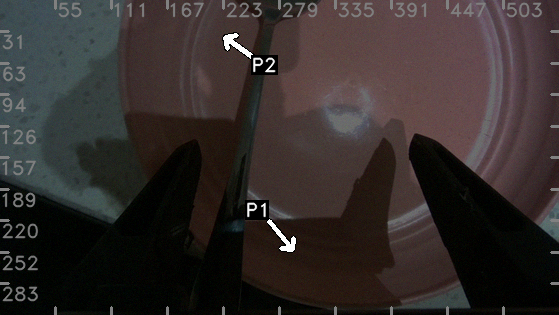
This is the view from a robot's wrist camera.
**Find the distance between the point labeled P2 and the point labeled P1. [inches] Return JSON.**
{"value_in": 3.9}

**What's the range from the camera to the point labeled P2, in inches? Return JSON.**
{"value_in": 5.0}

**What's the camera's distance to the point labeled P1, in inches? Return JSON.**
{"value_in": 4.9}

